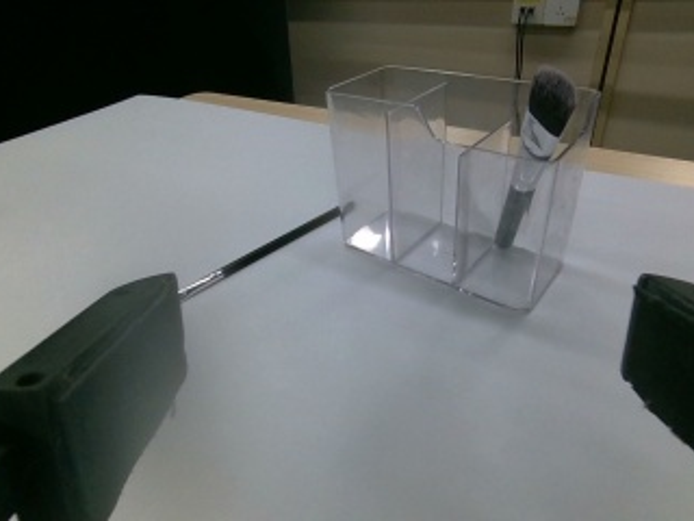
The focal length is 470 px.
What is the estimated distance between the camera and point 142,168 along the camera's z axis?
0.449 metres

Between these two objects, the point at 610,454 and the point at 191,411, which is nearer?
the point at 610,454

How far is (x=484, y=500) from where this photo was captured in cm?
16.8

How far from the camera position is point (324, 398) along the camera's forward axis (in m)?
0.212

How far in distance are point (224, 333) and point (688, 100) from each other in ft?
4.648

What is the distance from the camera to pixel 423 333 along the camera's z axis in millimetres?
239

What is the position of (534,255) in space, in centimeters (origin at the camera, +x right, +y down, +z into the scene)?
(9.0, -0.3, 22.2)

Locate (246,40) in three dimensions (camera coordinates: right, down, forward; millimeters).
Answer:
(-266, -584, 1252)

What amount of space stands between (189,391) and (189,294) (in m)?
0.074

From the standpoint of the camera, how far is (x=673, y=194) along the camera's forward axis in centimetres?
32.7

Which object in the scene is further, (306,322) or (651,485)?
(306,322)

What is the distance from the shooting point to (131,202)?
1.285 ft

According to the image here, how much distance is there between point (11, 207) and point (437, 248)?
1.202 feet

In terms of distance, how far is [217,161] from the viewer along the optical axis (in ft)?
1.459

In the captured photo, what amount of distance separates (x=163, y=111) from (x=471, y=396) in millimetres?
531

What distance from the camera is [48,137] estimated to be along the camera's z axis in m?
0.549

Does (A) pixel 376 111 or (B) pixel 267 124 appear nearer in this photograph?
(A) pixel 376 111

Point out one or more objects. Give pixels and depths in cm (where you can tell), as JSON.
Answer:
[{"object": "clear plastic organiser", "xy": [460, 183]}, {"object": "thin black pencil-like brush", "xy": [263, 255], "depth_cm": 30.8}, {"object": "makeup brush", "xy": [534, 153], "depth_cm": 19.7}]
